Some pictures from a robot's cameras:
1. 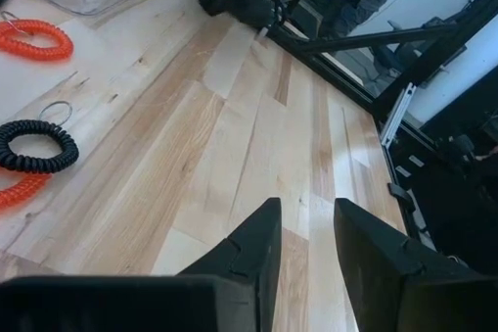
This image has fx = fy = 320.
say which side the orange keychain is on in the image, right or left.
Left

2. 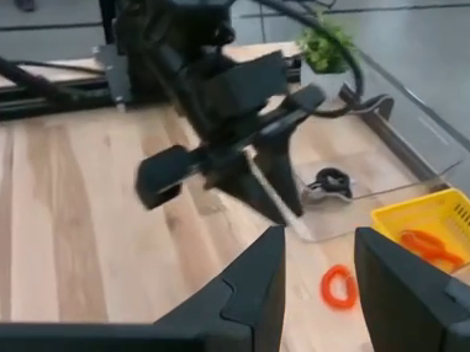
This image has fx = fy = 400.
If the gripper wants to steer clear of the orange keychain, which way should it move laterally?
Left

